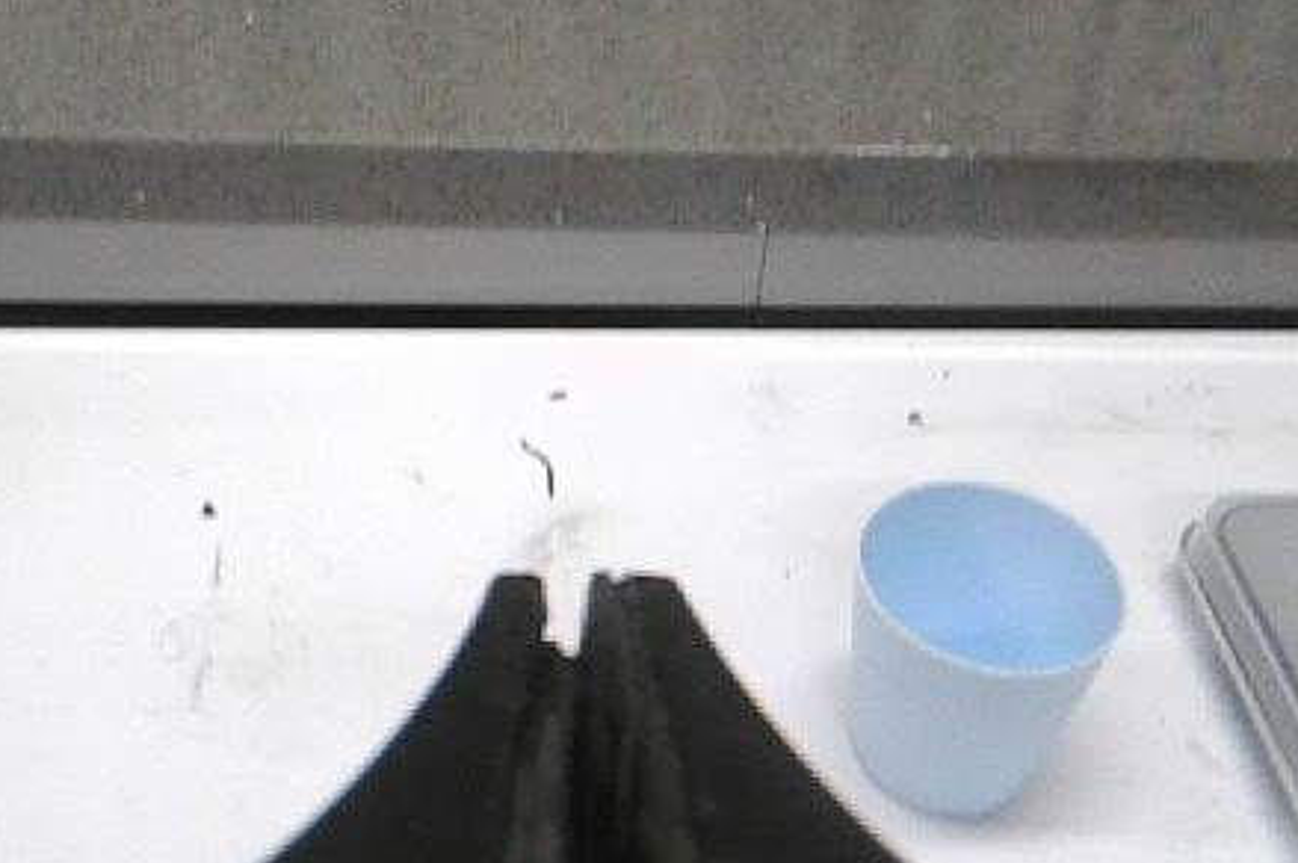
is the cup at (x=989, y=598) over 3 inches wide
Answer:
nope
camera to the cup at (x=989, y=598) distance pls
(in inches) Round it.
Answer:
18
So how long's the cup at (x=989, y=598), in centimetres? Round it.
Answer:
10
